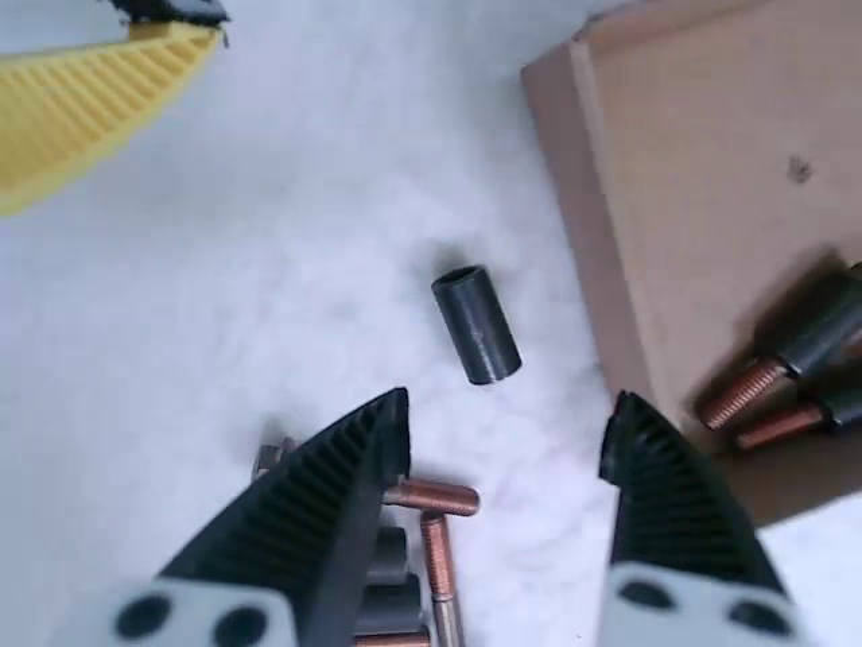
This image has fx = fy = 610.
Q: Does the loose black sleeve seen at <476, 325> measure less than 4 cm from side to side? Return a boolean.
A: true
Q: How long is the loose black sleeve seen at <476, 325> physically?
A: About 3.6 cm, I think.
Q: Could you tell me how far apart the loose black sleeve seen at <476, 325> and the cardboard box seen at <701, 189> really are?
A: Looks like 8.8 cm.
